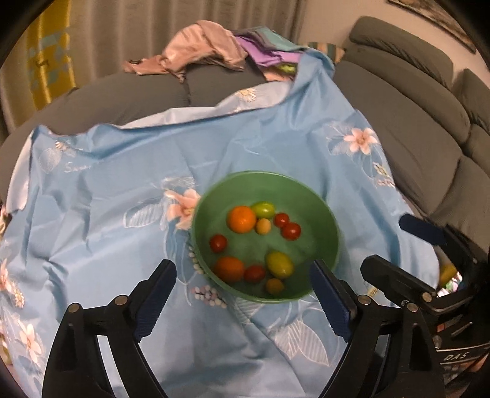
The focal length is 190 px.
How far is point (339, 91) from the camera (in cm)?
52.0
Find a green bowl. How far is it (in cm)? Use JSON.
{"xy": [245, 188], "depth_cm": 31.4}
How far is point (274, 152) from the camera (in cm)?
47.7
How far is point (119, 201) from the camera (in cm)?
32.0
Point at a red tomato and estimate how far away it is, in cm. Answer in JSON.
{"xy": [291, 231], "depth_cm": 30.4}
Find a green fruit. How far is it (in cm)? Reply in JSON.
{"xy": [279, 264], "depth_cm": 25.6}
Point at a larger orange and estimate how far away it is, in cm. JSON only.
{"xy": [240, 220], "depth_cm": 29.4}
